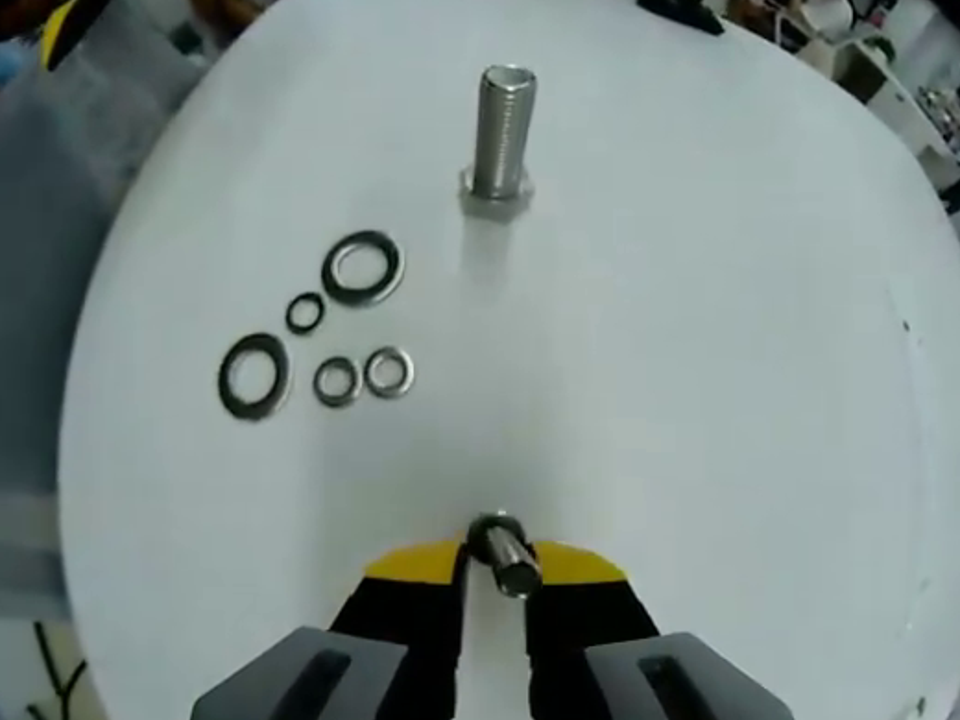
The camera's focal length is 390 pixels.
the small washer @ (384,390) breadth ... 0.7 inches
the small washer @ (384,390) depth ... 5.4 inches
